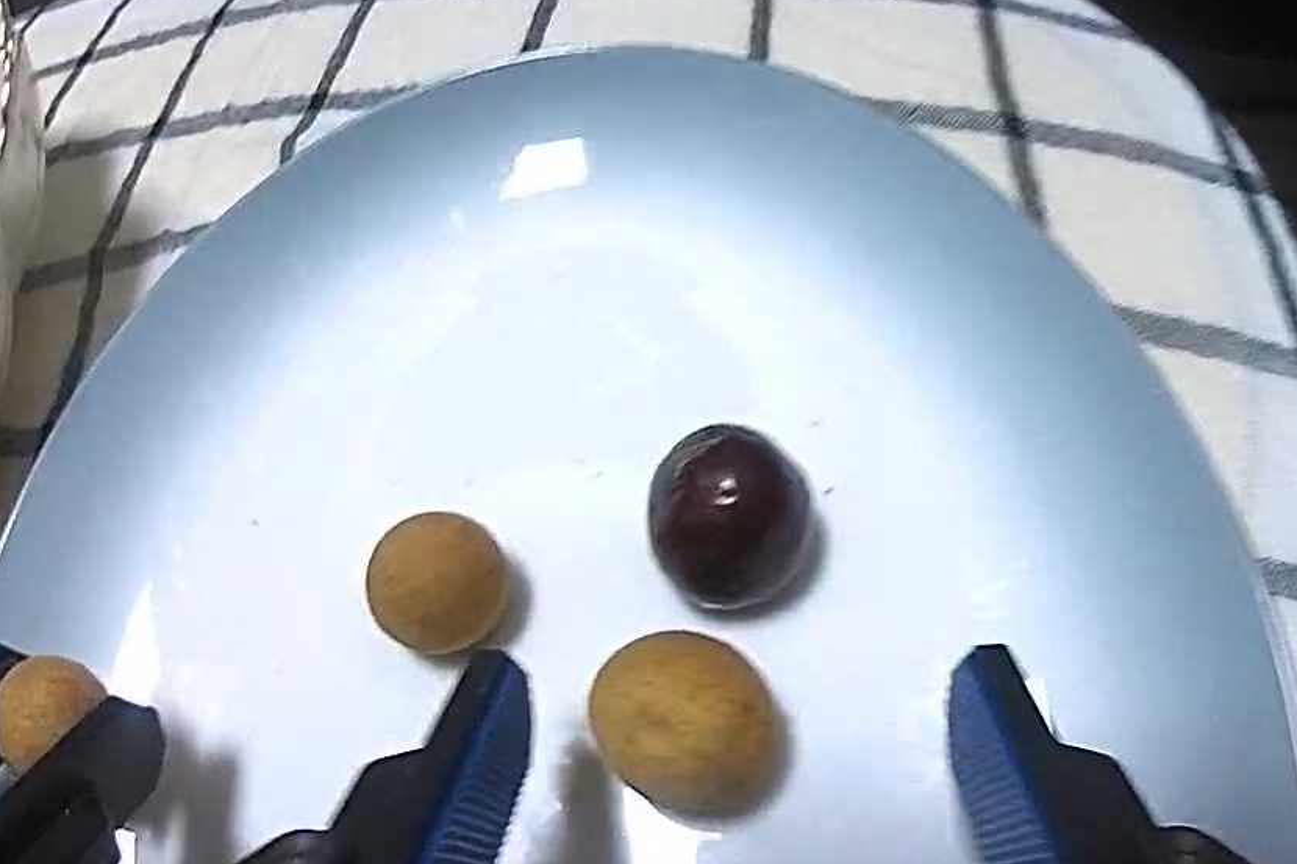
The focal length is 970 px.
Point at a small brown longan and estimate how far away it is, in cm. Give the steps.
Location: (439, 578)
Edges: (438, 513), (438, 655)
Size in the image = 655 - 513 = 142 px
Physical size ≈ 2.3 cm
Distance from the camera = focal length * physical size / size in the image = 970 * 2.3 / 142 = 15.7 cm
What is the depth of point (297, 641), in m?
0.16
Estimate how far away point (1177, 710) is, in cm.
13.1
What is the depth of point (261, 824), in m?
0.14
